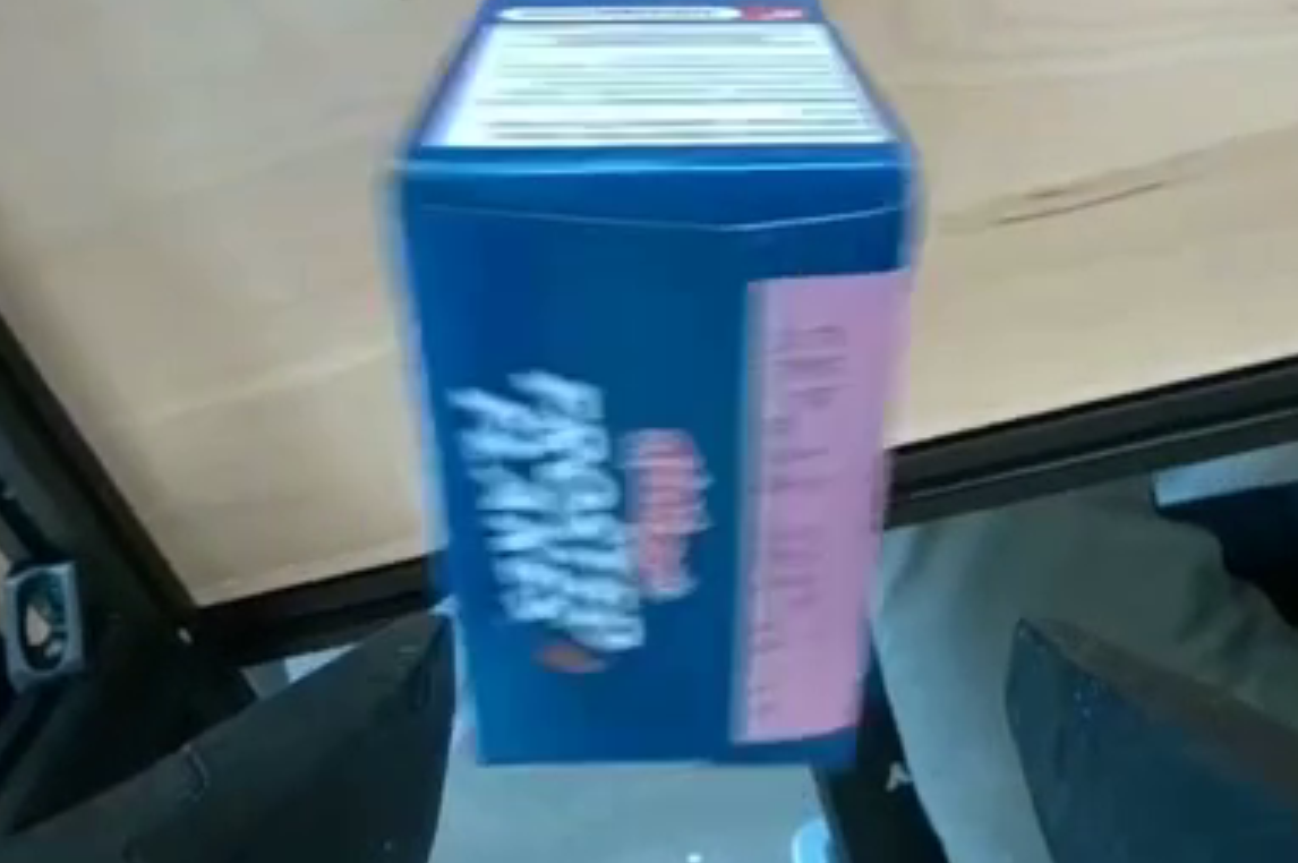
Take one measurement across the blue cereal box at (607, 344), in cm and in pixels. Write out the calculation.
Actual span ≈ 4.2 cm
Opposite edges: (412, 344), (902, 344)
Span in the image = 902 − 412 = 490 px
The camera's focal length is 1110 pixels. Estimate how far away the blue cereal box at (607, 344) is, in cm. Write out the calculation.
Distance from the camera = focal length × actual span / span in the image = 1110 × 4.2 / 490 = 9.5 cm
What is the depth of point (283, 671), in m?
0.287
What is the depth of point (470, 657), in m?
0.116
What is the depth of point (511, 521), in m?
0.106
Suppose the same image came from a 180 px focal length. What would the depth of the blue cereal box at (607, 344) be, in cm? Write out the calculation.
Distance from the camera = focal length × actual span / span in the image = 180 × 4.2 / 490 = 1.5 cm
